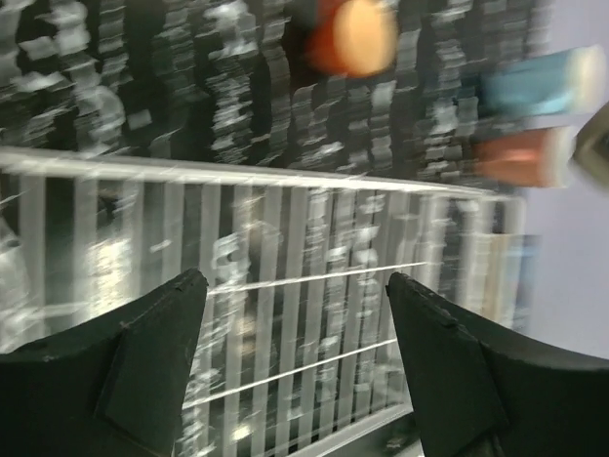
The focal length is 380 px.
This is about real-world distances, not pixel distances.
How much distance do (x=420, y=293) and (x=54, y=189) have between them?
24.5 centimetres

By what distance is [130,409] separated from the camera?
3.27 inches

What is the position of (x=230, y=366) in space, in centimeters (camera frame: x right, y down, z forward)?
(-6.8, 12.8, 35.0)

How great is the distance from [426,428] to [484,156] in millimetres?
521

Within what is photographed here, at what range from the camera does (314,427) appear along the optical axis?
0.43 meters

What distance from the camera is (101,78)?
0.844ft

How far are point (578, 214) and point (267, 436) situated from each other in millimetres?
636

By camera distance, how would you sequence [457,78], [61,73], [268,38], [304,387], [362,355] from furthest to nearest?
[457,78], [362,355], [304,387], [268,38], [61,73]

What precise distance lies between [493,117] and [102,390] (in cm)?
63.3

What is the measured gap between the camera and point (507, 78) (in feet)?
1.75

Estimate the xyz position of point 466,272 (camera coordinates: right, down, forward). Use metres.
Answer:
(0.251, 0.069, 0.586)

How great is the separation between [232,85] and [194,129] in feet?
0.17

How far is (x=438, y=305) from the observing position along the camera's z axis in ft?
0.35

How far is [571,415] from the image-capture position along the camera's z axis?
0.178 feet

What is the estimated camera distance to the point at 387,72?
1.397ft

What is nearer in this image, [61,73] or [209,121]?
[61,73]

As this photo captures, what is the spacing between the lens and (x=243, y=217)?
338 mm

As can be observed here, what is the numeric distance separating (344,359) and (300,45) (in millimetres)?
338

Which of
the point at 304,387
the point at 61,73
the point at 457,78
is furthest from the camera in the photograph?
the point at 457,78

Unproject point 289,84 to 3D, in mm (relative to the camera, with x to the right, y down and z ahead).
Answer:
(-14, -132, 350)

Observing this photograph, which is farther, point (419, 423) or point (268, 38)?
point (268, 38)

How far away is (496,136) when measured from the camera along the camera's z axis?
58.9cm

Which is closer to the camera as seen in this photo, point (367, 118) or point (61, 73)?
point (61, 73)
